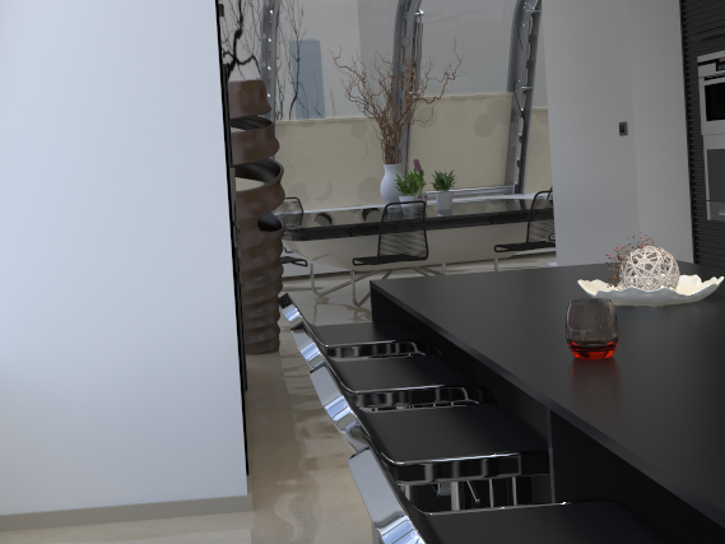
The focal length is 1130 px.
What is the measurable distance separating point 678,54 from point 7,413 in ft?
12.3

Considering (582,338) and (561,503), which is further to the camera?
(582,338)

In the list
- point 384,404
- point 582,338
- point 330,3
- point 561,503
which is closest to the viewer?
point 561,503

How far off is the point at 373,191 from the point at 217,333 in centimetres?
891

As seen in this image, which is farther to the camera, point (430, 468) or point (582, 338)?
point (582, 338)

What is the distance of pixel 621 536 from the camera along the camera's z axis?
59.2 inches

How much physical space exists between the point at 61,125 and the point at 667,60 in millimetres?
3249

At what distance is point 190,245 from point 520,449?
232 centimetres

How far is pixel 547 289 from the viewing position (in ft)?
10.4

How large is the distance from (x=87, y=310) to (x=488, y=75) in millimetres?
9585

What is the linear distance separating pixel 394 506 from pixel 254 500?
3080 millimetres

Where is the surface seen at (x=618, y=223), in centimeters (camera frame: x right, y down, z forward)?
(137, -26, 616)

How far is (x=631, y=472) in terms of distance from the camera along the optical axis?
6.05 ft

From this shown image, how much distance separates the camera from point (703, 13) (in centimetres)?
555

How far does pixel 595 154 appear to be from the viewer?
6428mm

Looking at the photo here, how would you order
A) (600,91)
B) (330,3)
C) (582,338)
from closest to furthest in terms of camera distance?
(582,338) → (600,91) → (330,3)

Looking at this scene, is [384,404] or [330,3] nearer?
[384,404]

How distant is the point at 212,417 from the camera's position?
4.13 m

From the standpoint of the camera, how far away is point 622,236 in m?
6.12

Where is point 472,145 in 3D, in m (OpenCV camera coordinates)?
(1.27, -1.47, 13.16)

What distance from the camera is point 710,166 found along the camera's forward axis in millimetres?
5626

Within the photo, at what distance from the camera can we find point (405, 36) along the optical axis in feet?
40.2

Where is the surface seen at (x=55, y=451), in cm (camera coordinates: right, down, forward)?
(-111, 65, 407)
